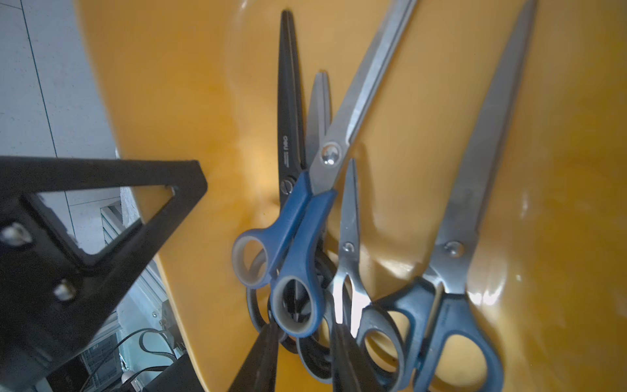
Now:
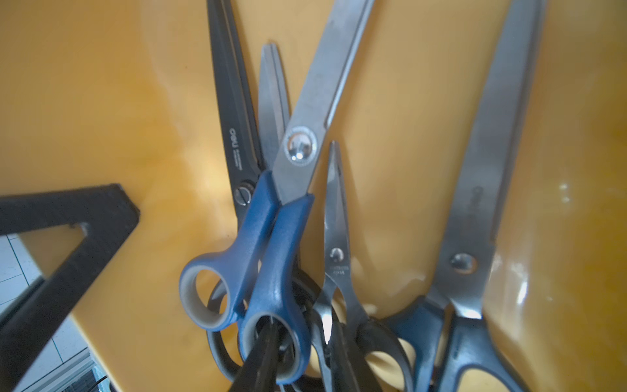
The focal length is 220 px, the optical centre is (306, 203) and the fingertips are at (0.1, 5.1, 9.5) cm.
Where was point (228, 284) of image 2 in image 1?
[268, 253]
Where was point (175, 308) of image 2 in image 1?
[221, 264]
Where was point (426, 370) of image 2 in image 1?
[418, 336]
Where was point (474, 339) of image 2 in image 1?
[458, 310]
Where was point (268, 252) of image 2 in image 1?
[299, 231]
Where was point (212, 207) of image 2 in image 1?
[254, 188]
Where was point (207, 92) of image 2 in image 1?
[266, 103]
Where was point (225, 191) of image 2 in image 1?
[270, 179]
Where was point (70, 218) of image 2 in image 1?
[167, 181]
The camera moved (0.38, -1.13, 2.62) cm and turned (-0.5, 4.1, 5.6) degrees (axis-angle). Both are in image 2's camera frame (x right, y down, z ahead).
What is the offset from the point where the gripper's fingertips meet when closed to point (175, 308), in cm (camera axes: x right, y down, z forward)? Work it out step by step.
Same point in image 1: (221, 264)
Lens distortion: small
Without the rotation = (221, 264) rotated by (0.5, -4.1, -5.6) degrees = (209, 273)
Disparity in y = 273 - 308 = -35 px
Pixels from centre = 273 - 203 = 70 px
Depth = (focal length * move down - pixels from centre * move ahead) / disparity = (220 * (-1.13) - 70 * 2.62) / (-35) = (-248.6 - 183.4) / (-35) = -432 / (-35) = 12.3 cm
Right of the camera ≈ -7.3 cm
Down from the camera ≈ 5.5 cm
From the fingertips = (right, down, depth) - fingertips = (-7.3, 5.5, 12.3) - (0.1, 5.1, 9.5) = (-7.4, 0.4, 2.8) cm
If I closed now, would that point be between the fingertips? no
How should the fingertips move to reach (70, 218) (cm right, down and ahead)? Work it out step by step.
Same point in image 1: (167, 181)
Lens distortion: small
Without the rotation = (167, 181) rotated by (0.5, -4.1, -5.6) degrees = (142, 193)
Disparity in x = 142 - 70 = 72 px
Pixels from centre = 142 - 306 = -164 px
Depth = (focal length * move right - pixels from centre * move ahead) / disparity = (220 * 0.38 - (-164) * 2.62) / 72 = (83.6 - (-429.68)) / 72 = 513.28 / 72 = 7.1 cm
Right of the camera = (x - centre x) * depth / focal length = (70 - 306) * 7.1 / 220 = -7.6 cm
Down from the camera = (y - centre y) * depth / focal length = (218 - 203) * 7.1 / 220 = 0.5 cm
From the fingertips = (right, down, depth) - fingertips = (-7.6, 0.5, 7.1) - (0.1, 5.1, 9.5) = (-7.7, -4.6, -2.4) cm
If I closed now, would that point be between the fingertips? no
